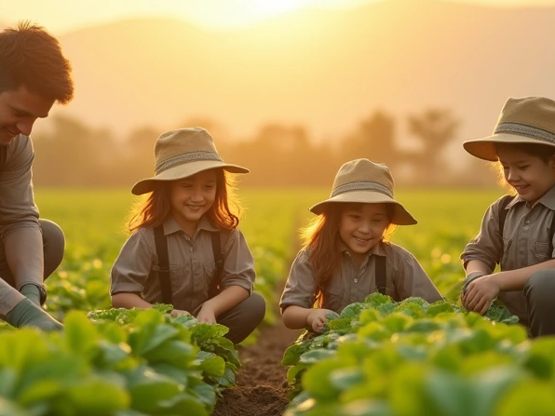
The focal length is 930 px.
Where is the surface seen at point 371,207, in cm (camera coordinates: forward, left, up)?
(509, -51, 0)

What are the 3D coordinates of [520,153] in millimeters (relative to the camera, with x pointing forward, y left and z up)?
(4818, -1261, 285)

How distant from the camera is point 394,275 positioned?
17.3ft

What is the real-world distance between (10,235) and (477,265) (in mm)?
2521

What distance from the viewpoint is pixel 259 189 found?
2989 inches

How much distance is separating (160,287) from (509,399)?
370 centimetres

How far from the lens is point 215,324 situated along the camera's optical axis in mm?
4457

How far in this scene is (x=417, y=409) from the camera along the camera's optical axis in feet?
6.09

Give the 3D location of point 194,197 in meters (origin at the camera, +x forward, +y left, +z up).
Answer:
(5.07, 0.46, 0.06)

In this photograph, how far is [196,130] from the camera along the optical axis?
5.33m

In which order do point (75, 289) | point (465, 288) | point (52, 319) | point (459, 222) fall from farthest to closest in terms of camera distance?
point (459, 222), point (75, 289), point (465, 288), point (52, 319)

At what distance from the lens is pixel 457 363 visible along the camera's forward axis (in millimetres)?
2338

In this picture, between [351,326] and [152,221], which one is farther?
[152,221]

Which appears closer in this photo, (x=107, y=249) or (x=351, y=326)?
(x=351, y=326)

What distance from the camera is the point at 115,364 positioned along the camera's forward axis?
2756 millimetres

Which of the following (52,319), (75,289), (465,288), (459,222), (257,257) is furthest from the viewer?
(459,222)

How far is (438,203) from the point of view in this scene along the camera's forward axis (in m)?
41.5

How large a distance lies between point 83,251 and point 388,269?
6.96m

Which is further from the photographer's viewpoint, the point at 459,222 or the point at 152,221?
the point at 459,222

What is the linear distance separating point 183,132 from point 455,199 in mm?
42831

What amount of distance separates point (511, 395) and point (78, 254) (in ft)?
32.2

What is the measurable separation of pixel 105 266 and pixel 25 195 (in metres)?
4.68

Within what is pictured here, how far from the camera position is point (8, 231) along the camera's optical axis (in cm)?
507
